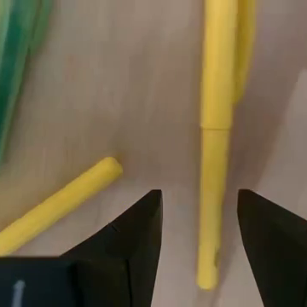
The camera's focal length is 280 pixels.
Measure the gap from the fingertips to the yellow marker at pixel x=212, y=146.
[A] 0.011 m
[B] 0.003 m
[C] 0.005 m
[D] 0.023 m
D
